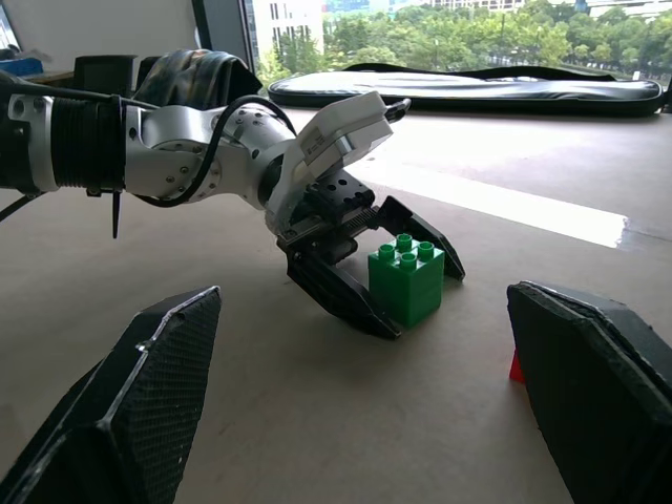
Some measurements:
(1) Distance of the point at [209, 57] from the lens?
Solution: Somewhere near 98.4 cm.
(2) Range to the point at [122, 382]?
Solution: I'd say 6.2 cm.
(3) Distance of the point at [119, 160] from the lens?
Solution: About 26.6 cm from the camera.
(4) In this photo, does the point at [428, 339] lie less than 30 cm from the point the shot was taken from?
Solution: Yes
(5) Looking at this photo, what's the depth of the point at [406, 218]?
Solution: Around 28.6 cm.
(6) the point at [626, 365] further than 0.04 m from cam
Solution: Yes
